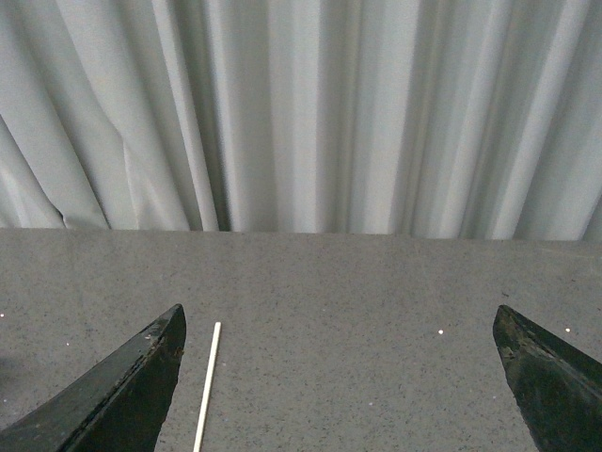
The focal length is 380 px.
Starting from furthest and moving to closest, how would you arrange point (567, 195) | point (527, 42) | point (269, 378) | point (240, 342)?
point (567, 195) > point (527, 42) > point (240, 342) > point (269, 378)

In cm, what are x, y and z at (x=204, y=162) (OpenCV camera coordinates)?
(-16.4, -11.5, 63.5)

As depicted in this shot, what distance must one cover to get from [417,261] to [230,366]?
0.347 m

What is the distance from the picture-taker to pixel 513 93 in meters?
0.590

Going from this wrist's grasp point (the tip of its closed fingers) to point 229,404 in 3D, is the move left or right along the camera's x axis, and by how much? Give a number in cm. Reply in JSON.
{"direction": "left", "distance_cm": 8.4}

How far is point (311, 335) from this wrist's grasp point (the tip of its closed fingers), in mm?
393

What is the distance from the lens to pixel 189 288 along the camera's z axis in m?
0.558

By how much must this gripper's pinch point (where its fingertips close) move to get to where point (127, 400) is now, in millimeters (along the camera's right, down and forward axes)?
(-41, 10, -29)

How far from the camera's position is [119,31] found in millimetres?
514

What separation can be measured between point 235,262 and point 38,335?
0.283 meters

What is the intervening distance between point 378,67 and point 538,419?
0.567 metres

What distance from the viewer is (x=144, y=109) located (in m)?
0.575

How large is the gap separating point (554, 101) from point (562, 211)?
21.4 centimetres

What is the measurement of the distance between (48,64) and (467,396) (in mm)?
726

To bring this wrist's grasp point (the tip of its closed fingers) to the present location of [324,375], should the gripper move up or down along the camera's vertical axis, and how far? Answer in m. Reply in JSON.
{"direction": "down", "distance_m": 0.142}

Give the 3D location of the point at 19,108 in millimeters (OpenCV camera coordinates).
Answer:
(-423, -183, 556)

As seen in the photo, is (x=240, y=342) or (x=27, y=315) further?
(x=27, y=315)

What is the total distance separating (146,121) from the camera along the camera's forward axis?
0.584m

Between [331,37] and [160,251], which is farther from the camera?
[160,251]

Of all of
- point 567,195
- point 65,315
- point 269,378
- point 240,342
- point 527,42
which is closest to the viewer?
point 269,378

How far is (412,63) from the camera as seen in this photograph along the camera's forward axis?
0.534 m

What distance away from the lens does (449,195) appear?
25.62 inches

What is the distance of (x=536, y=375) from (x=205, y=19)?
592 millimetres

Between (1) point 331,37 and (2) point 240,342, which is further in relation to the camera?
(1) point 331,37

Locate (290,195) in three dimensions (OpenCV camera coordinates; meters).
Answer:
(-0.021, -0.065, 0.698)

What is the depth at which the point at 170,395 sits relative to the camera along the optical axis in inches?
3.57

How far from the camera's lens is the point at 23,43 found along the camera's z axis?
0.532 m
